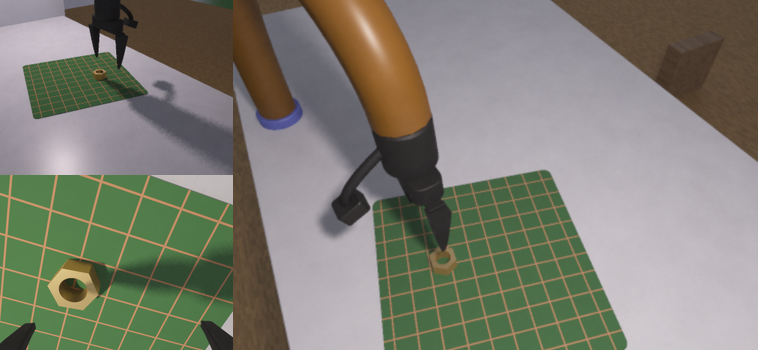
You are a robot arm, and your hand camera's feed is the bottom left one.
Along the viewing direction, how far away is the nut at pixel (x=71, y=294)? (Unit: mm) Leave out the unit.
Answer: 183
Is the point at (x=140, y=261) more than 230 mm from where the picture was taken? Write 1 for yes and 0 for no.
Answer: 0
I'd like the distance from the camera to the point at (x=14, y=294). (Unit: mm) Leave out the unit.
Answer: 197
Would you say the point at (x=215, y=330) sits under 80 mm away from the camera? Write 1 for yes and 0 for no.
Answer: 0
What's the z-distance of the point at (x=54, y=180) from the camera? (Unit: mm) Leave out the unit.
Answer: 152
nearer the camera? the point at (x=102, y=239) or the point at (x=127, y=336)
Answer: point at (x=102, y=239)
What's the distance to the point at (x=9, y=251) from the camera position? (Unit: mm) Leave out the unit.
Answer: 177
